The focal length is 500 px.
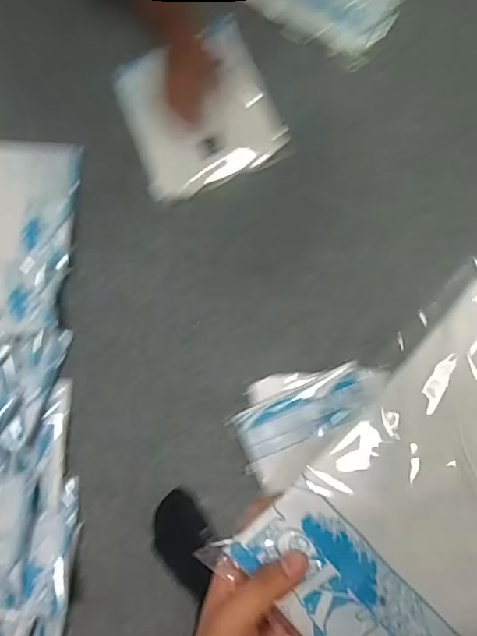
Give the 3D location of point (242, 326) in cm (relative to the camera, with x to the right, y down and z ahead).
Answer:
(0.6, 1.5, 92.4)

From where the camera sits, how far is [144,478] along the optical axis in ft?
3.10

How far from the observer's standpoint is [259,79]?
88.0 centimetres

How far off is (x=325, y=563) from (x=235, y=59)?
812mm

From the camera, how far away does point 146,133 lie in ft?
2.86

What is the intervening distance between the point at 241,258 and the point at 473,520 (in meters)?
0.66

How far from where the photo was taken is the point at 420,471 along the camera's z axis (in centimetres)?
32.2

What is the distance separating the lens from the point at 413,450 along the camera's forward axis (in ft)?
1.06

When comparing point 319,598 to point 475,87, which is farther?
point 475,87

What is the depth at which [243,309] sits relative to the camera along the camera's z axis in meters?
0.92

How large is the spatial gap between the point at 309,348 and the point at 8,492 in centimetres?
58.2

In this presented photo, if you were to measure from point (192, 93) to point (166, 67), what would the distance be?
58mm

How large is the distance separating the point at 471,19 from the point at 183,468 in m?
0.95

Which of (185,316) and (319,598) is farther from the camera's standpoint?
(185,316)

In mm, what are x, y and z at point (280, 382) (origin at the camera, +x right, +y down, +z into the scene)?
(74, 111, 871)

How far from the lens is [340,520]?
0.32m

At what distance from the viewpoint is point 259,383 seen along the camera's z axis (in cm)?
87.7

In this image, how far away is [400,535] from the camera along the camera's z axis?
31.8 centimetres

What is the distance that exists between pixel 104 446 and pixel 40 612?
289mm

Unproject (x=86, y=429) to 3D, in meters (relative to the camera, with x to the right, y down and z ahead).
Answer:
(-0.281, 0.205, 0.928)

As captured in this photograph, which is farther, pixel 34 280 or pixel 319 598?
pixel 34 280
